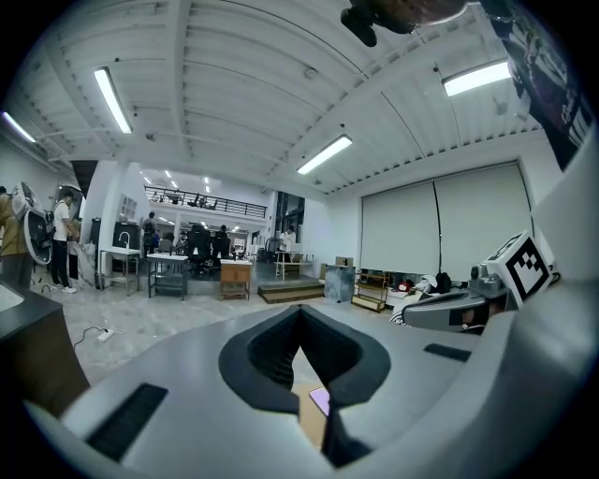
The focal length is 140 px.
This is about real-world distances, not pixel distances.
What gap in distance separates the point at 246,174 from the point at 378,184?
311.3 cm

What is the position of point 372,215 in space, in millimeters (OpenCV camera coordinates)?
(1826, -552, 3239)

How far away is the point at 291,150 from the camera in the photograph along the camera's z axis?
236.5cm

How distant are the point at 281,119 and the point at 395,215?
2910 millimetres

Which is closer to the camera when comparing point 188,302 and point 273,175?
point 188,302

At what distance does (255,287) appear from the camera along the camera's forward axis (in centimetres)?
324.3

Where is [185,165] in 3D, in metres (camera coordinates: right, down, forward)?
(-2.443, -1.585, 2.379)

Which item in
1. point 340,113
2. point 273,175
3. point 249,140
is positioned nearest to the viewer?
point 340,113

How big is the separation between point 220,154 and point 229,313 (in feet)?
10.063

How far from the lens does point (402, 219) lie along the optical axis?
8.560 feet

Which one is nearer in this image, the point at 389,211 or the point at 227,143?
the point at 227,143

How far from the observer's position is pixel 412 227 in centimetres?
244.2

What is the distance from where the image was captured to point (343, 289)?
2.958 m

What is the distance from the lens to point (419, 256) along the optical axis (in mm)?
2275

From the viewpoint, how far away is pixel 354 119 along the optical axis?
1.545 meters

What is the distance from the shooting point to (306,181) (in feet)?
11.719

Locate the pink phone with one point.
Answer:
(320, 399)

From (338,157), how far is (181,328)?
3.741 metres
